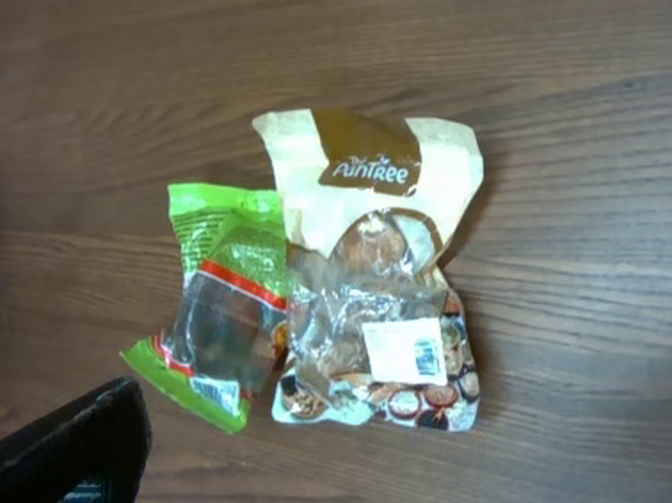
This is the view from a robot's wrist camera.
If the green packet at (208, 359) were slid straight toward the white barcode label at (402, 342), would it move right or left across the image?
right
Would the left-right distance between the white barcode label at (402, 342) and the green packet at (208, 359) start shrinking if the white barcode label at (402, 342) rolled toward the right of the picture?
no
